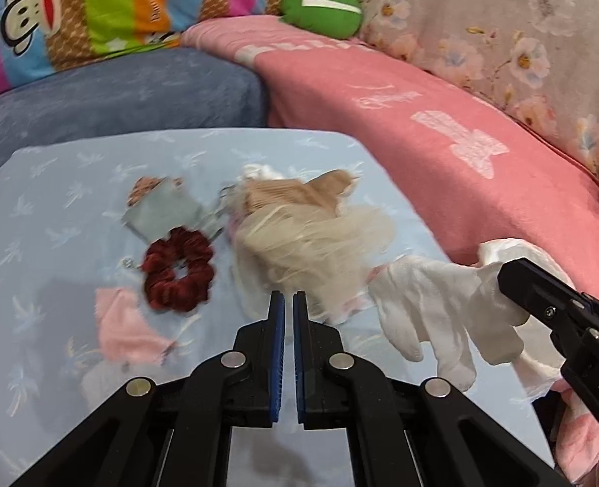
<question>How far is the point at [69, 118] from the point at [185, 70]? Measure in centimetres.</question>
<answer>About 36.1 cm apart.</answer>
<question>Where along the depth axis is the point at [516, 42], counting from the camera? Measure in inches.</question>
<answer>Approximately 26.5 in.</answer>
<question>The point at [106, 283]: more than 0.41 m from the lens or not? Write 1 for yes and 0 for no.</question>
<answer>0</answer>
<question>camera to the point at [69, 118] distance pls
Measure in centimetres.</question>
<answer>That's 43.4 cm.</answer>
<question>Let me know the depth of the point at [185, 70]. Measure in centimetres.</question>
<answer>Approximately 68.0 cm.</answer>
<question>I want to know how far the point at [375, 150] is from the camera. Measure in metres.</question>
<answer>That's 0.578 m.</answer>
